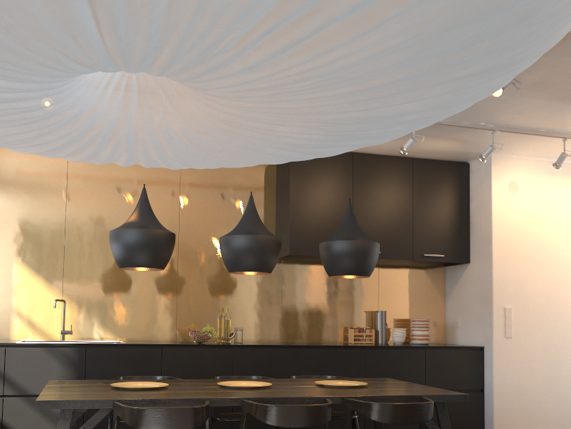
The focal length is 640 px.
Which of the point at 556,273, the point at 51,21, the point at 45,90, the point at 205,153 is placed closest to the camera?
the point at 51,21

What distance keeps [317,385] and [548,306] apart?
10.7 feet

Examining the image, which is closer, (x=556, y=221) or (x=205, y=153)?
(x=205, y=153)

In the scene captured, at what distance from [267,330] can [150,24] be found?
575 cm

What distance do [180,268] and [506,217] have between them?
128 inches

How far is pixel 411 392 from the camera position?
12.6 ft

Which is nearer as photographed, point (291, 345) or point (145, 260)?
point (145, 260)

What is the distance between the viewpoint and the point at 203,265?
626 cm

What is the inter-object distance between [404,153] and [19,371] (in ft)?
11.9

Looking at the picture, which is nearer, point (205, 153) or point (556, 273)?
point (205, 153)

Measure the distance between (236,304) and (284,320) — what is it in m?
0.53

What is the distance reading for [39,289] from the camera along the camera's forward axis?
18.9 feet

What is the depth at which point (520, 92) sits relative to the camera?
15.7 ft

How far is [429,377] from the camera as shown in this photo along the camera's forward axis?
6.02 metres

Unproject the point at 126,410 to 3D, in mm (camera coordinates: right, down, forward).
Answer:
(-787, 965, 3033)

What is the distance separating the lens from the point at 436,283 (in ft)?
22.9

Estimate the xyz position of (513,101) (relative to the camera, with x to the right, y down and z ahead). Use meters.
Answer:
(1.72, -0.84, 4.98)

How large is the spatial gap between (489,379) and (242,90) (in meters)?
5.82

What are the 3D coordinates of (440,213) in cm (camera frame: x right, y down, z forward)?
(158, -1, 659)

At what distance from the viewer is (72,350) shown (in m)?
5.11

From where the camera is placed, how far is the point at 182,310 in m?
6.12

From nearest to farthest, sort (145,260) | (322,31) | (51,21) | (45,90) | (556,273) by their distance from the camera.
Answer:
(51,21), (322,31), (45,90), (145,260), (556,273)

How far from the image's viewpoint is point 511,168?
6470 millimetres
